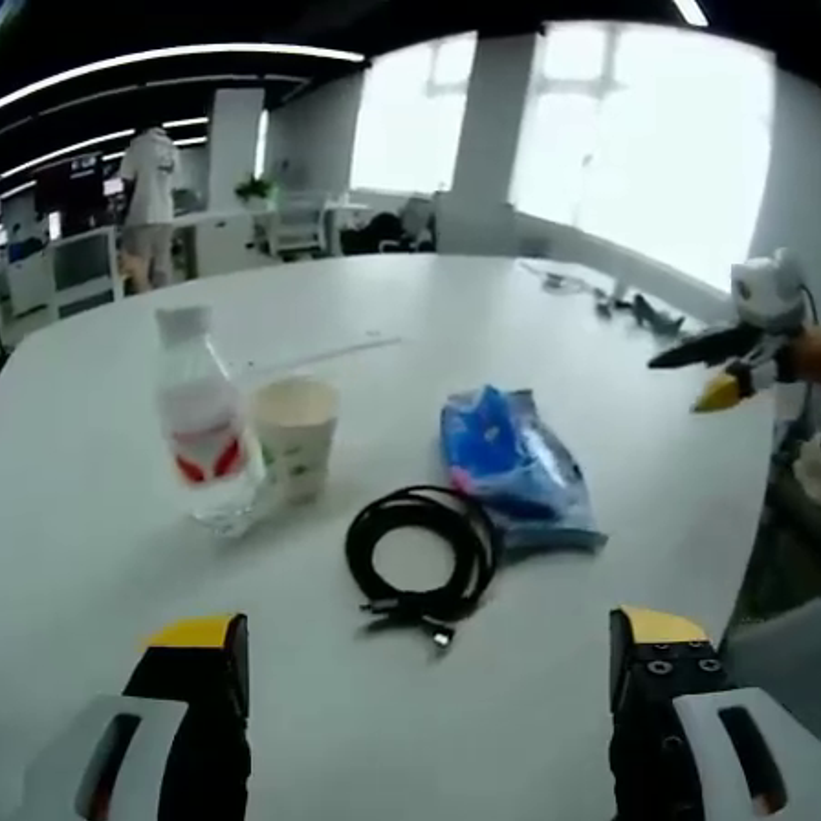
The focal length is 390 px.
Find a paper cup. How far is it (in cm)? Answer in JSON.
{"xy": [295, 411], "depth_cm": 29.1}
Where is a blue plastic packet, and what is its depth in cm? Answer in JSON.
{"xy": [508, 462], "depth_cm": 31.9}
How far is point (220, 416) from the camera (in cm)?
21.4
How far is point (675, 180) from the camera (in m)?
1.44
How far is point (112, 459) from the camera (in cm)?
31.4
